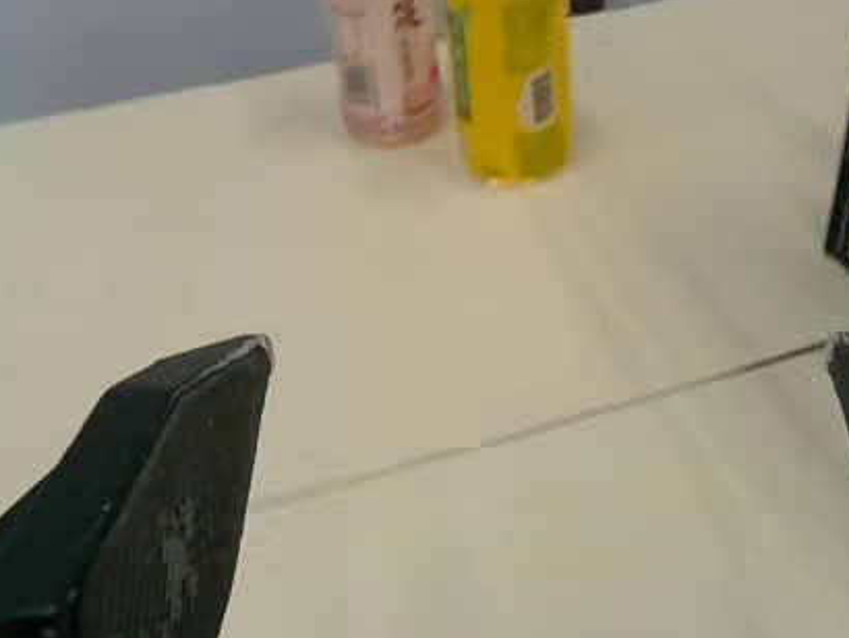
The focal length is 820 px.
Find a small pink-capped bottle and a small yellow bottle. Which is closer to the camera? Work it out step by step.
Small pink-capped bottle: at (371, 3), depth ≈ 43.0 cm
Small yellow bottle: at (510, 23), depth ≈ 37.9 cm
Compare the depths: 37.9 < 43.0
Closer: small yellow bottle
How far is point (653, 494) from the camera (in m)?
0.271
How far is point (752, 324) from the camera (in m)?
0.332
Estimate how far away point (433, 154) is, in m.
0.470
